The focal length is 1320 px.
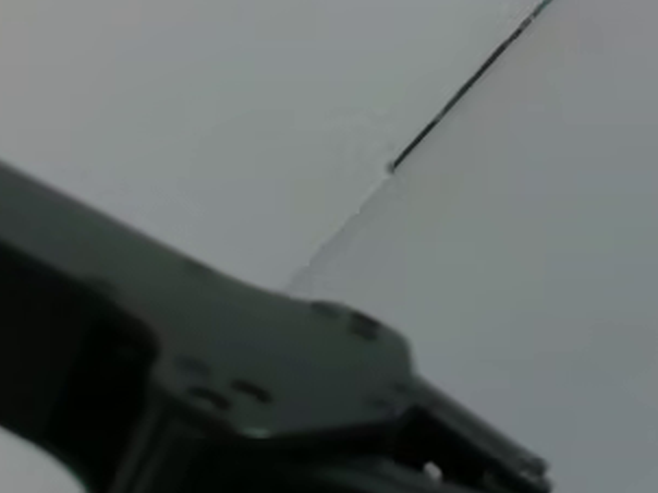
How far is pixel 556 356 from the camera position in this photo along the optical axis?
2.231 ft

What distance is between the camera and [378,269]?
0.80 meters

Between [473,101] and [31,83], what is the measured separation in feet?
0.90

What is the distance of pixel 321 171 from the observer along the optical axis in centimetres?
84.0

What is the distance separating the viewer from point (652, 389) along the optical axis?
2.070 feet

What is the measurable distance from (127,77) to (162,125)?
0.117ft

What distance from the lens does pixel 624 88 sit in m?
0.78

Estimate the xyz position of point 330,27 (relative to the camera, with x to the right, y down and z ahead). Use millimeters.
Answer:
(1, -134, 811)

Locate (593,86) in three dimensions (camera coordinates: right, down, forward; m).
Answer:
(0.160, -0.097, 0.791)

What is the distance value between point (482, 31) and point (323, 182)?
0.475 feet

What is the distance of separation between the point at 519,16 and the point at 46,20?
12.17 inches

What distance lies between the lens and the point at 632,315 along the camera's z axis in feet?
2.19

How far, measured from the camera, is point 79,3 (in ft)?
2.43

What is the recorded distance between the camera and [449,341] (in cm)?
73.1

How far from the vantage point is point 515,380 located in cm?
68.5

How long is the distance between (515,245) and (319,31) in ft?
0.60

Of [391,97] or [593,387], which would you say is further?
[391,97]

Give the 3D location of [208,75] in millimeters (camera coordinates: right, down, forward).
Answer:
(-71, -101, 787)

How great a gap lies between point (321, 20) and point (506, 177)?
0.15m
